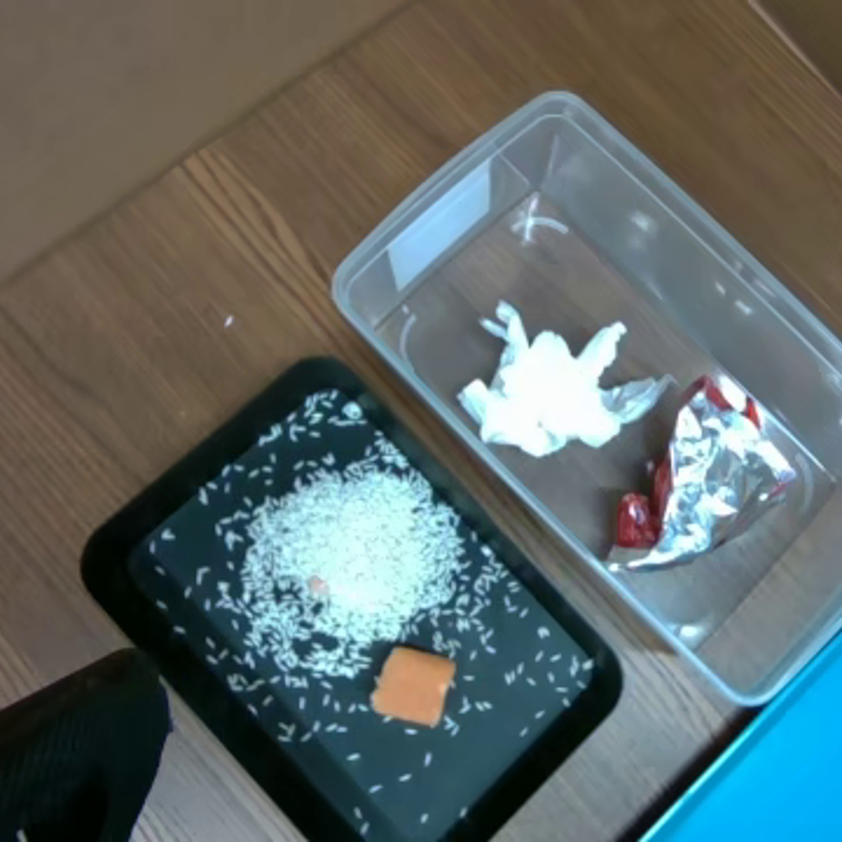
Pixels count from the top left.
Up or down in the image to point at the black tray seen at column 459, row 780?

In the camera picture, the vertical way to aim at the black tray is down.

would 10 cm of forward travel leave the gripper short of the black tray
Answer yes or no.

Yes.

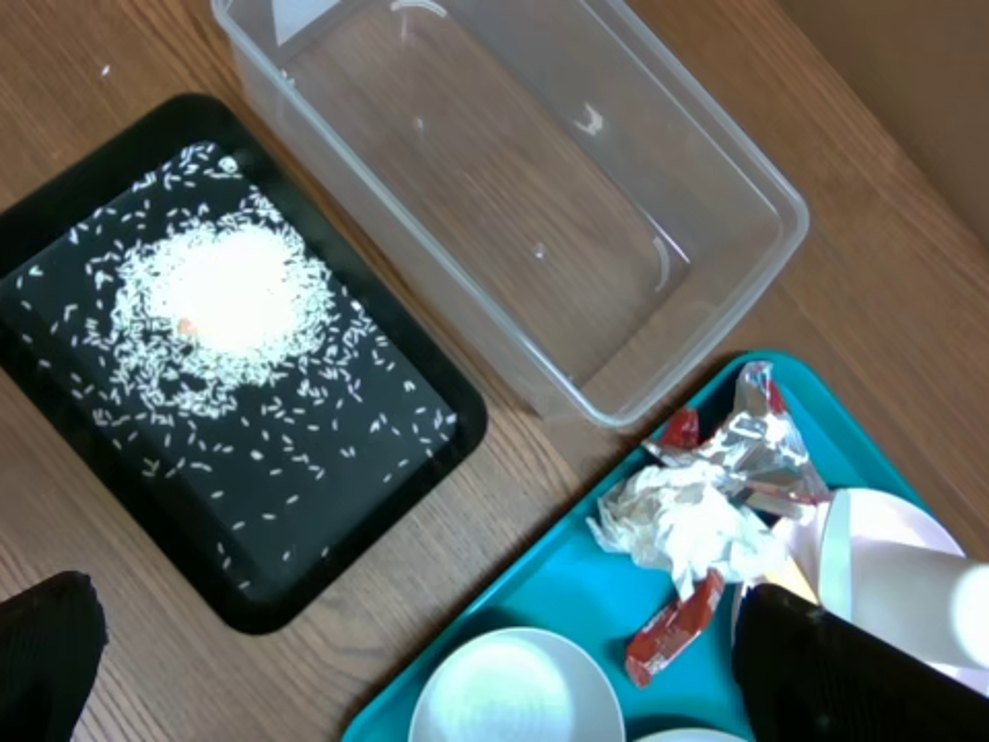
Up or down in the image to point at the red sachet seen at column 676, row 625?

In the camera picture, the vertical way to aim at the red sachet seen at column 676, row 625 is down.

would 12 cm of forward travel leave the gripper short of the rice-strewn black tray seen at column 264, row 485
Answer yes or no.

Yes.

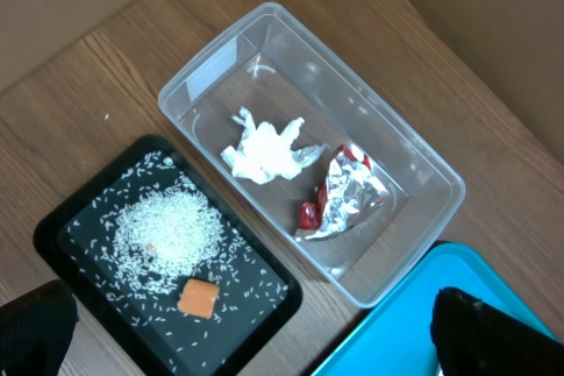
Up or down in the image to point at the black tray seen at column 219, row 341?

In the camera picture, the vertical way to aim at the black tray is down.

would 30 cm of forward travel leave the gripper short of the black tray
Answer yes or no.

No.

